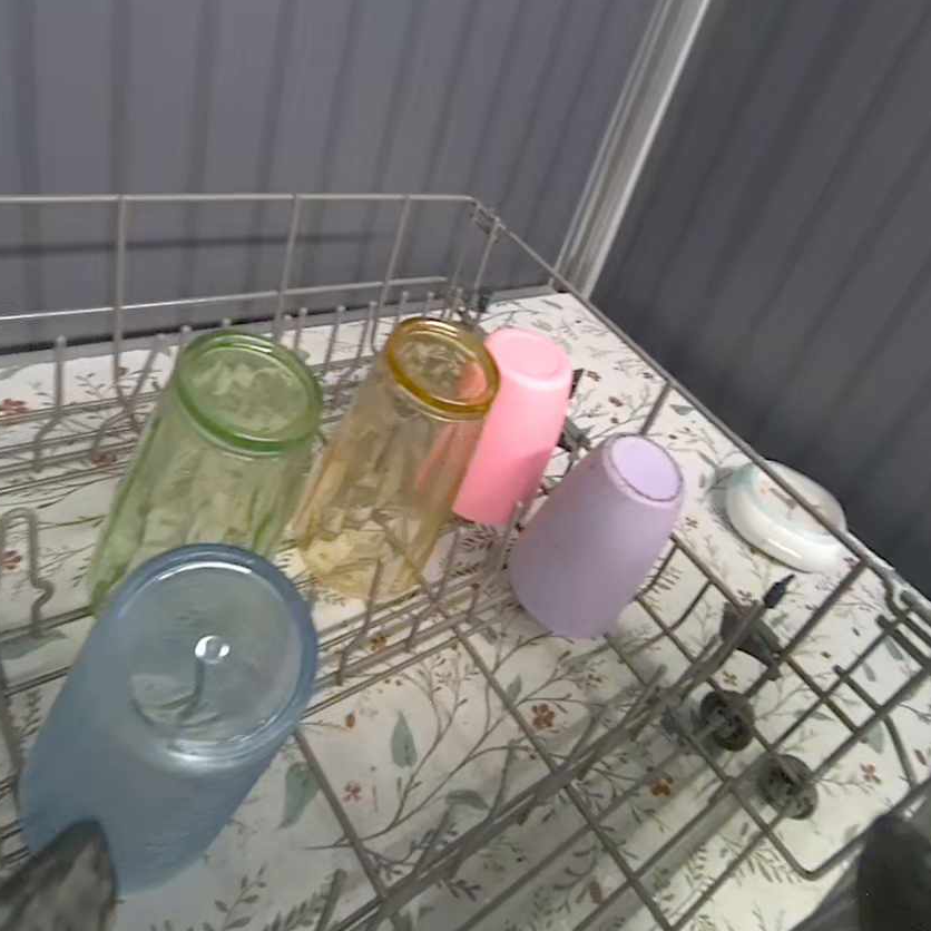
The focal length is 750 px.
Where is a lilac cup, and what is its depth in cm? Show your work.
Pixel: (590, 546)
Opposite edges: (537, 620), (663, 449)
Size in pixels = √((663 - 537)² + (620 - 449)²) = 212 px
Real size ≈ 12.0 cm
Distance from the camera = focal length · real size / size in pixels = 750 · 12.0 / 212 = 42.5 cm
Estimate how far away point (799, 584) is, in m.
0.63
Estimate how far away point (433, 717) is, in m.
0.43
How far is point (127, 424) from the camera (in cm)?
52.6
